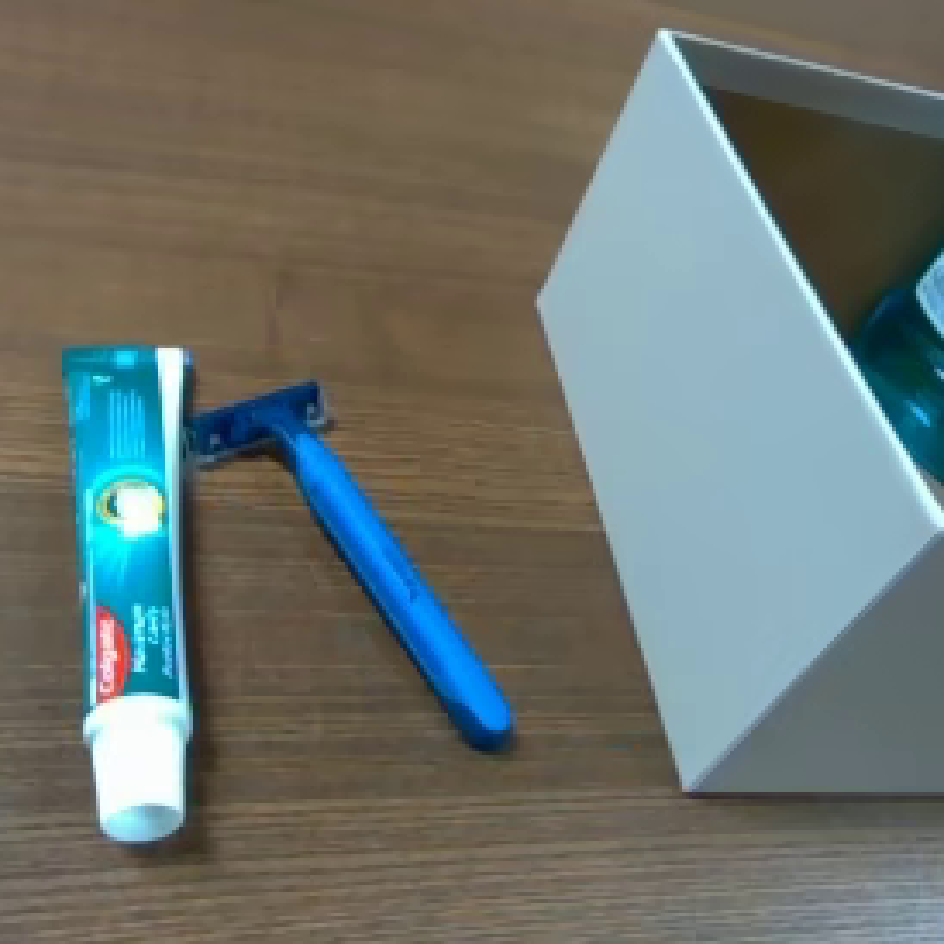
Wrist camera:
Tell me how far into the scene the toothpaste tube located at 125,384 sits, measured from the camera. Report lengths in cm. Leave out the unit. 28.8
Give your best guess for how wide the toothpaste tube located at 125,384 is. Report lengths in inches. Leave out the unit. 0.8
